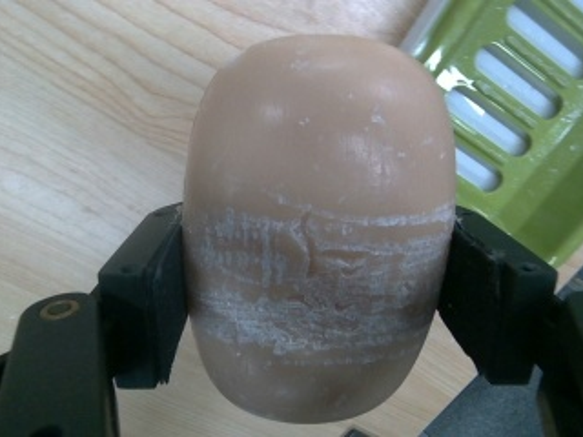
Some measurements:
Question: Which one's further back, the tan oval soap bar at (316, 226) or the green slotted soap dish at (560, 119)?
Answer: The green slotted soap dish.

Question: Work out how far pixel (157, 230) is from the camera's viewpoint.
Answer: 8.4 cm.

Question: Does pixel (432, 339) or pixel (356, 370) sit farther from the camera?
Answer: Pixel (432, 339).

